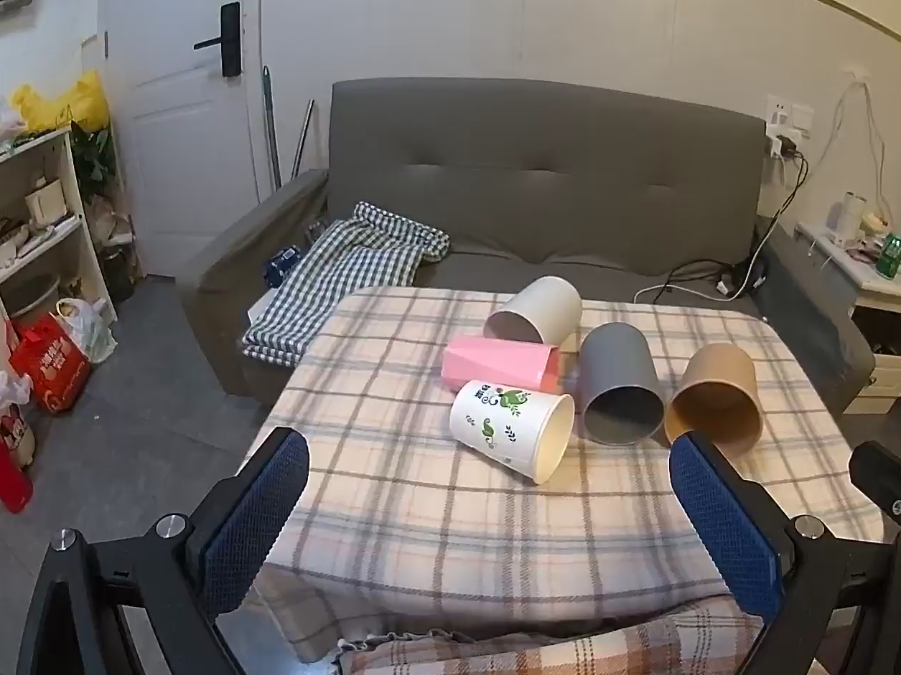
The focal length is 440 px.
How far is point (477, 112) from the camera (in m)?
1.02
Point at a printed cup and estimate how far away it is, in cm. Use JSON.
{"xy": [522, 430], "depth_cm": 30.4}
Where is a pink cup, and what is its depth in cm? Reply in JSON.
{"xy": [522, 365], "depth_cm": 36.5}
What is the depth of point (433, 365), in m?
0.45
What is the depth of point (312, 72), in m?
1.10
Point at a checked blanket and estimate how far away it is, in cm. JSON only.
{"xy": [374, 248], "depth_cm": 99.7}
